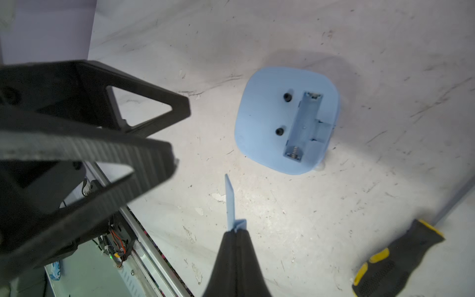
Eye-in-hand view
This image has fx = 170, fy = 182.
Looking at the picture, what's the actual width of the alarm? Answer: 9.0 centimeters
Estimate the camera's range to the flat blue cover. Answer: 10.0 centimeters
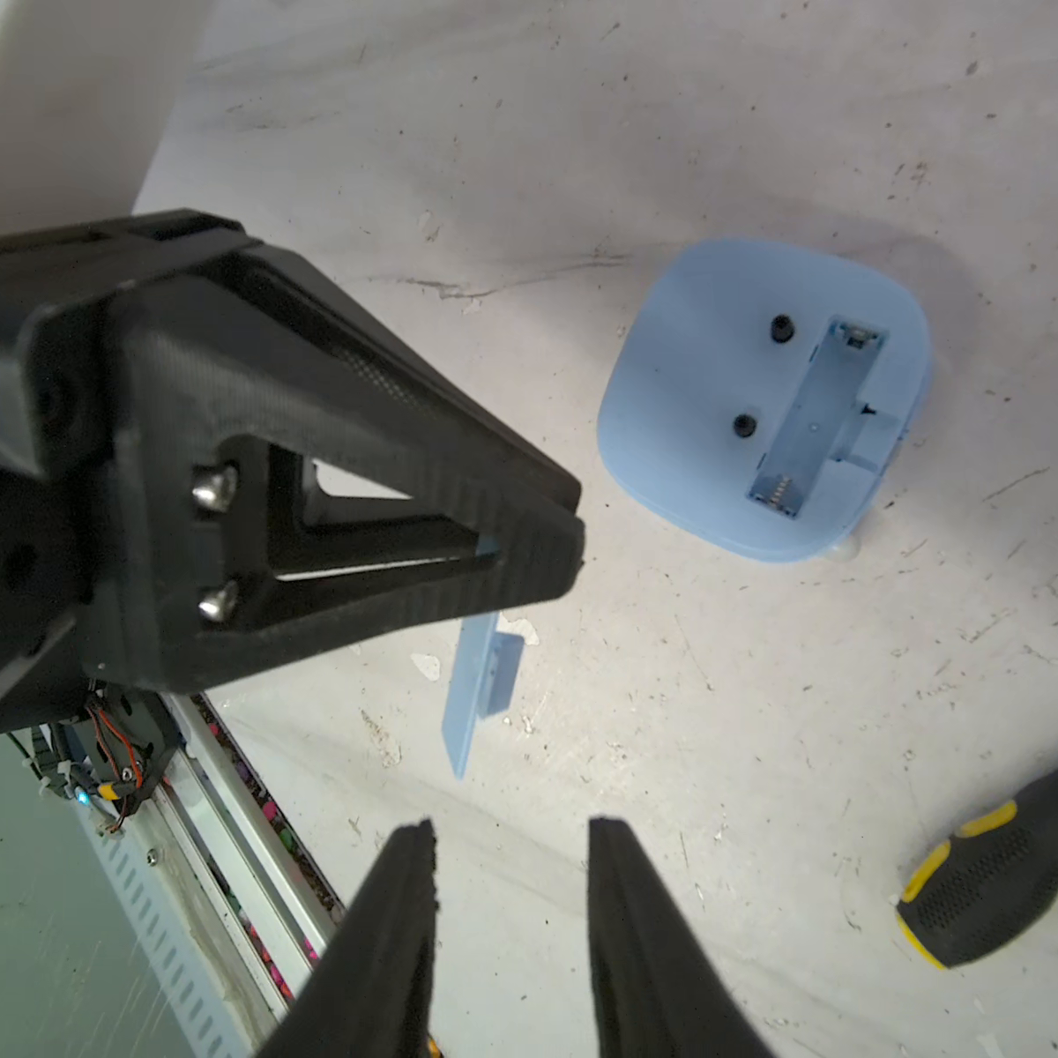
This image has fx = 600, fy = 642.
Estimate the camera's range to the alarm. Answer: 19.7 centimeters
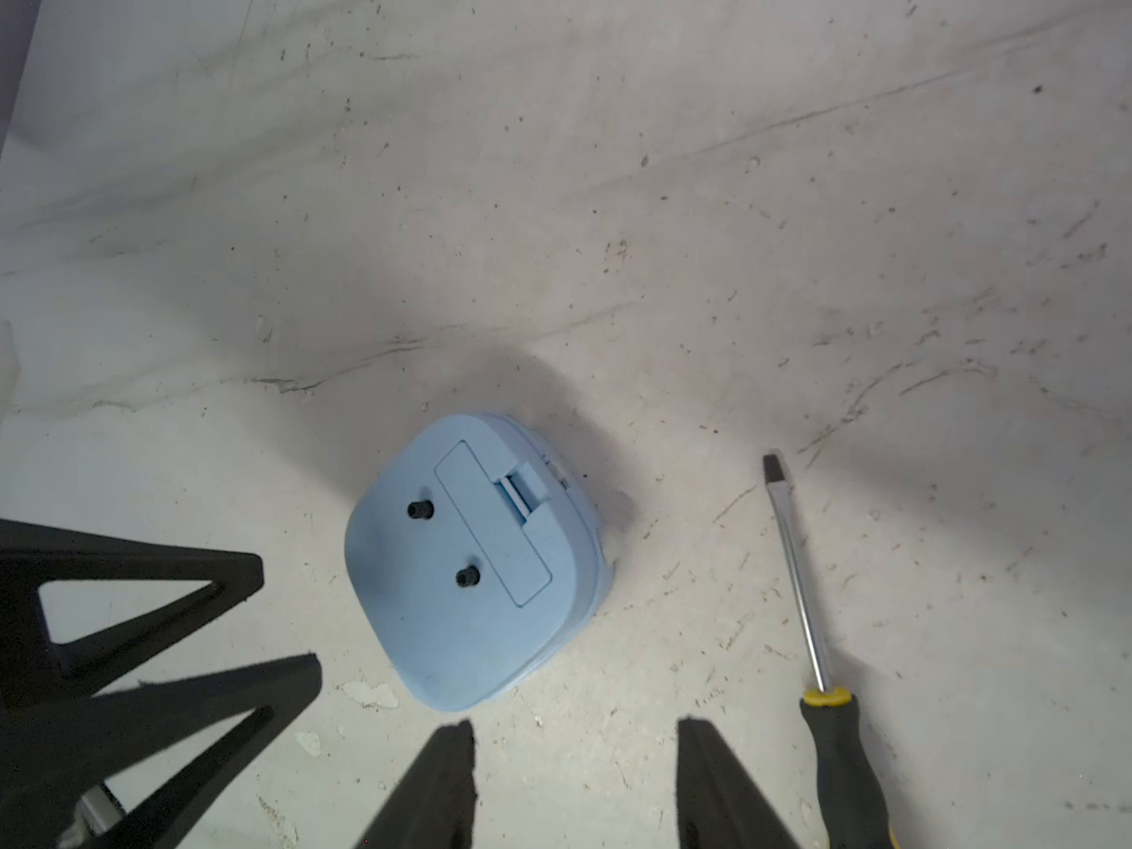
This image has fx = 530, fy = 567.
Estimate the camera's range to the alarm. Answer: 18.8 centimeters
